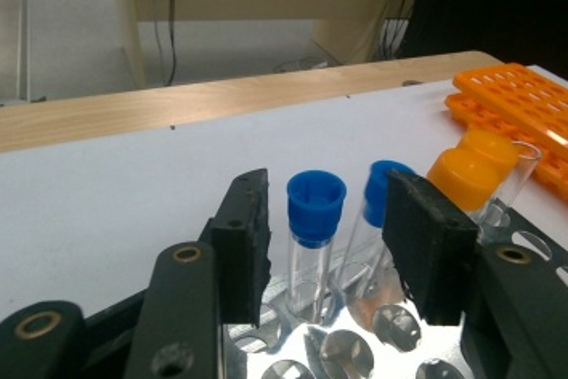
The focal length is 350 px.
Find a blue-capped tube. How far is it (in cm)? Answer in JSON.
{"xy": [316, 188], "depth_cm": 8.9}
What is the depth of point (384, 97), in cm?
41.4
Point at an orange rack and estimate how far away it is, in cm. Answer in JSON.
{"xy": [511, 101], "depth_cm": 35.1}
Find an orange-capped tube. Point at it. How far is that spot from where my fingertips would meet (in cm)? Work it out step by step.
Where the fingertips would meet: pixel (322, 198), depth: about 11.2 cm
Orange-capped tube: pixel (462, 175), depth: about 11.1 cm
Forward = object depth - fingertip depth = 11.1 - 11.2 = -0.1 cm
Right of the fingertips: about 4.5 cm
Down from the fingertips: about -0.7 cm
Total distance = sqrt(forward^2 + right^2 + down^2) = sqrt((-0.1)^2 + 4.5^2 + (-0.7)^2) = 4.6 cm
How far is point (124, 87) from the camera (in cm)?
157.9
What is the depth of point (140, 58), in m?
1.431
